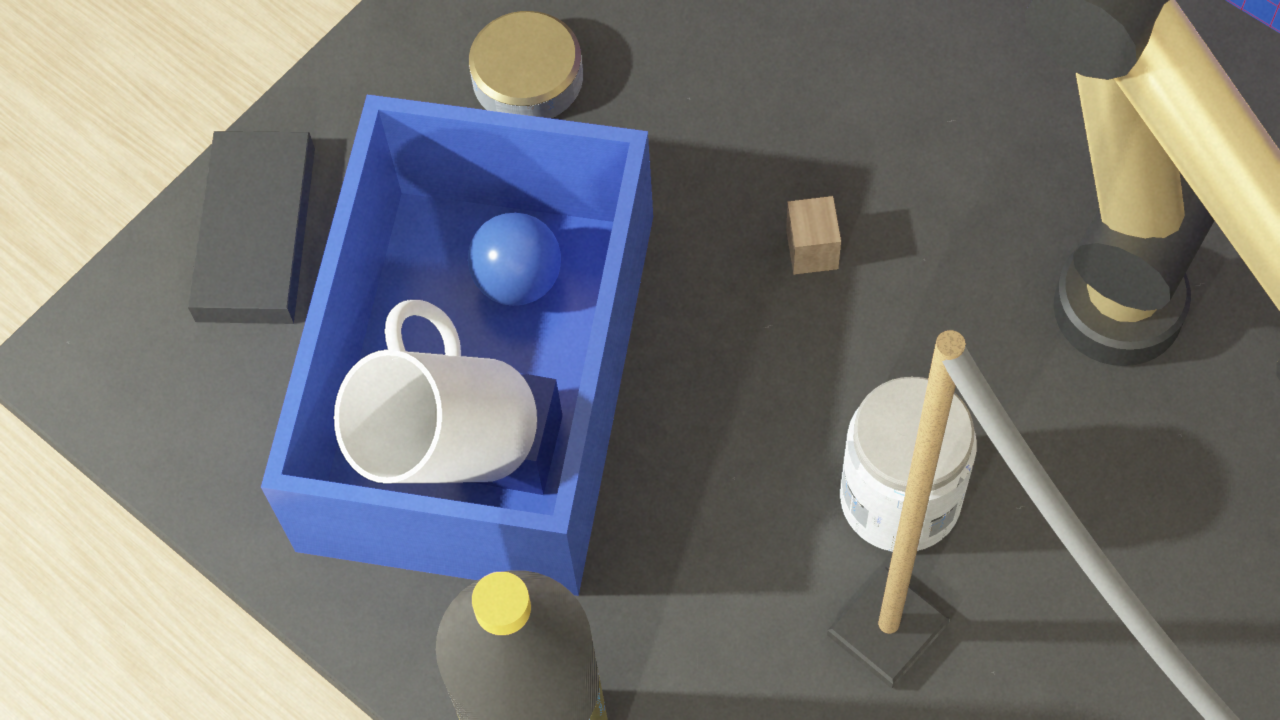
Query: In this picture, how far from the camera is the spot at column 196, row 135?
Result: About 2.60 meters.
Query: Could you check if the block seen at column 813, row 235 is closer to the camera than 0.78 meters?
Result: No.
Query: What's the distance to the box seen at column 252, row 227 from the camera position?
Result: 1.54 meters.
